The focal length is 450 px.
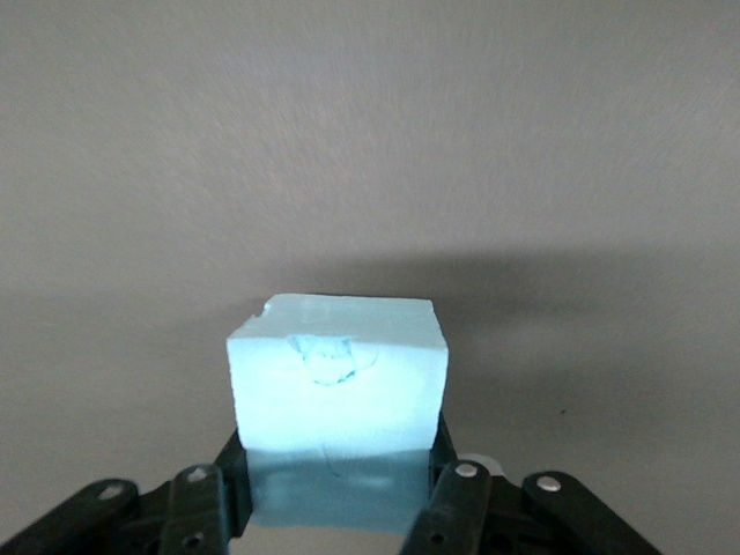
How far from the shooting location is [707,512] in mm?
201

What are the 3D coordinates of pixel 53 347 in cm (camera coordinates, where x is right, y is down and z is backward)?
(-14.4, 2.9, -20.0)

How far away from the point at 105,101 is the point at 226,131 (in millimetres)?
51

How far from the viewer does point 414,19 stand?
17.3 centimetres

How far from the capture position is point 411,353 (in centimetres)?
12.3

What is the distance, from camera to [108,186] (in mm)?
188

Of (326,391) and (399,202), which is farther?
(399,202)

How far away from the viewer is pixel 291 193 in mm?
185

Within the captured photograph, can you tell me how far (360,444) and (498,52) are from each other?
0.153 metres

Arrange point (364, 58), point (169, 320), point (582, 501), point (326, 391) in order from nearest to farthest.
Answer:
1. point (582, 501)
2. point (326, 391)
3. point (364, 58)
4. point (169, 320)

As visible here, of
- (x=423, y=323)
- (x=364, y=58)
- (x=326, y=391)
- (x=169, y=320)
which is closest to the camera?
(x=326, y=391)

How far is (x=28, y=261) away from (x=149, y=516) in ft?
0.477

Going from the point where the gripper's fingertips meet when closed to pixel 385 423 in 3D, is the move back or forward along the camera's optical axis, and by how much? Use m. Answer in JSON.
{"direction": "back", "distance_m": 0.035}

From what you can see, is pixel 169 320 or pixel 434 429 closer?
pixel 434 429

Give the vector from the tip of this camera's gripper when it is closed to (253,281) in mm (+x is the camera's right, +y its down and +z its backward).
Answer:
(-41, -63, -28)

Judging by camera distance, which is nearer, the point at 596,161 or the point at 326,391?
the point at 326,391

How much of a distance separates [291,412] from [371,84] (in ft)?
0.419

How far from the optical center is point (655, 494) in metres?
0.201

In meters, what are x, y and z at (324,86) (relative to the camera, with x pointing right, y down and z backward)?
(-0.020, -0.078, -0.178)

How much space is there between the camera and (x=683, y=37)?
0.559 ft

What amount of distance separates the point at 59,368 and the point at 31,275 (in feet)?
0.141

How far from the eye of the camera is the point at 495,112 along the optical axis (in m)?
0.177

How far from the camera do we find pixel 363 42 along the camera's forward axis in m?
0.175

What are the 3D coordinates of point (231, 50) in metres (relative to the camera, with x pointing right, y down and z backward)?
(-0.056, -0.092, -0.177)

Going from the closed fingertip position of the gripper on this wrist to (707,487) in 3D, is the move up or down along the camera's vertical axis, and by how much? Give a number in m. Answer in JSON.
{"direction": "down", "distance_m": 0.030}

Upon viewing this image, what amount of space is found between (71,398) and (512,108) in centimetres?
23.1

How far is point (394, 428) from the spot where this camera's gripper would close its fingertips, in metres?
0.043
